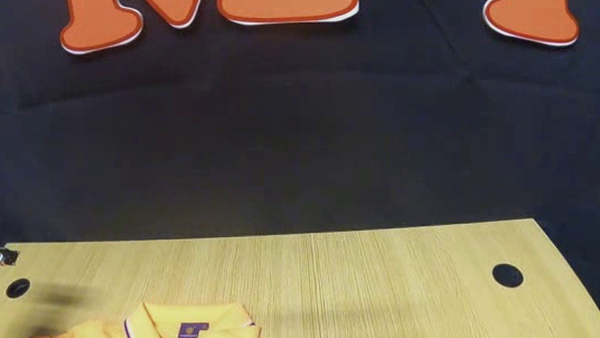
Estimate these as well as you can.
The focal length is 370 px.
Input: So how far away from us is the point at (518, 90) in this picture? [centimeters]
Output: 40.6
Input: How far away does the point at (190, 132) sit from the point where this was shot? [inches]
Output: 18.2
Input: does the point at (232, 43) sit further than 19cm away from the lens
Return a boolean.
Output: true
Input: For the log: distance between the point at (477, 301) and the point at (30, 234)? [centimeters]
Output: 82.6
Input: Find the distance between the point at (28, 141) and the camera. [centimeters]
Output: 45.5
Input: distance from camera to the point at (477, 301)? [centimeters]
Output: 41.9
